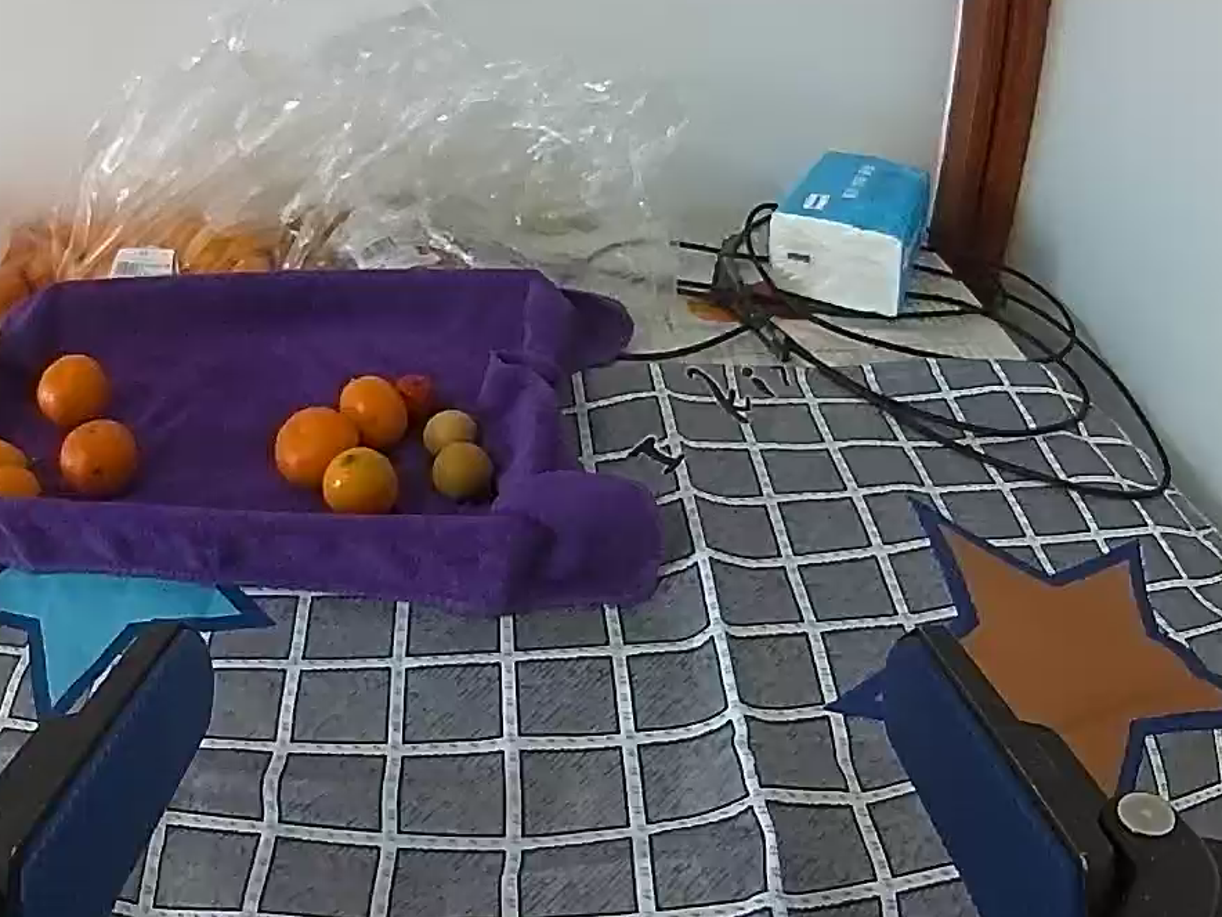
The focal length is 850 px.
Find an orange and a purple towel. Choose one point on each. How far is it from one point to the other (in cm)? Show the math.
Orange: pixel (313, 433), depth ≈ 37.9 cm
Purple towel: pixel (213, 358), depth ≈ 47.9 cm
Offset in the image plane ≈ 9.9 cm
Depth offset = 47.9 - 37.9 = 10.0 cm
Straight-line distance = sqrt(offset in the image plane^2 + depth offset^2) = sqrt(9.9^2 + 10.0^2) = 14.1 cm
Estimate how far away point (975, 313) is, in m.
0.53
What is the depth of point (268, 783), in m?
0.27
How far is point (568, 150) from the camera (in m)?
0.54
